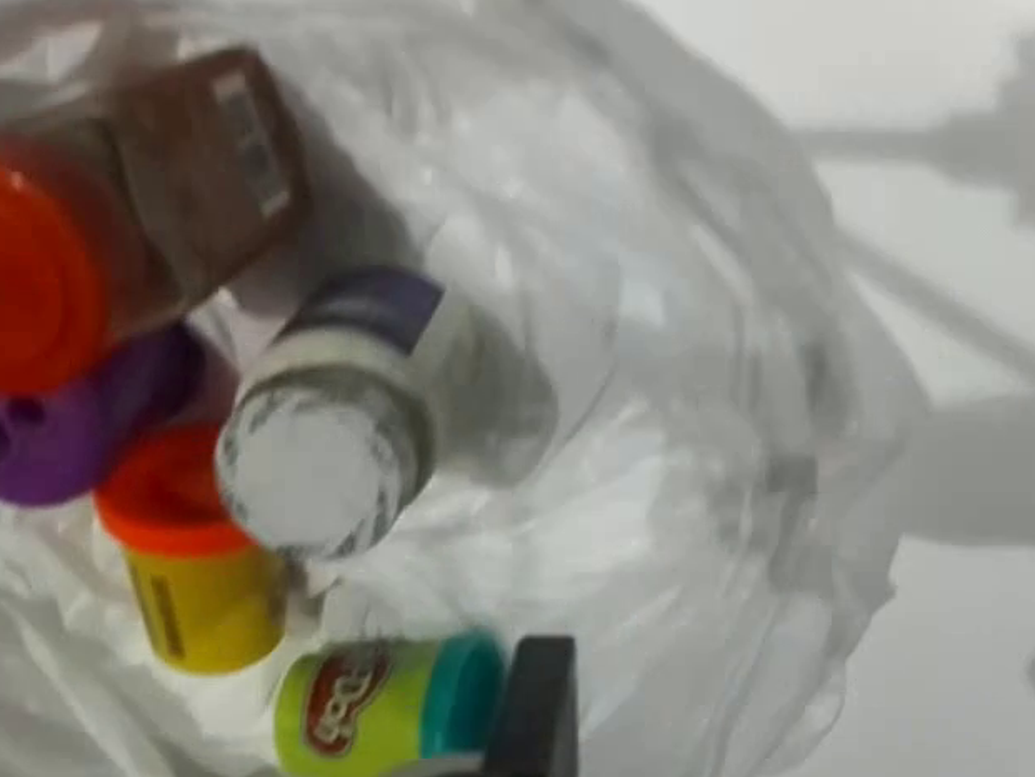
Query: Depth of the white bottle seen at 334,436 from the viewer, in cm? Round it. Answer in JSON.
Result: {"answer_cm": 25}
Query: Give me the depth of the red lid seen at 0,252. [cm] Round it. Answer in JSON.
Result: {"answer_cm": 21}
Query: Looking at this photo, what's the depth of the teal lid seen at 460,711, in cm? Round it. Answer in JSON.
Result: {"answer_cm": 34}
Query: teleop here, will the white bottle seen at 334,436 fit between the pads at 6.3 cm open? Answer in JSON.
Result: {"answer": true}
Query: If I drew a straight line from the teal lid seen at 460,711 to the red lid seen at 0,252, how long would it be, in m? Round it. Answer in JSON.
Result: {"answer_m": 0.17}
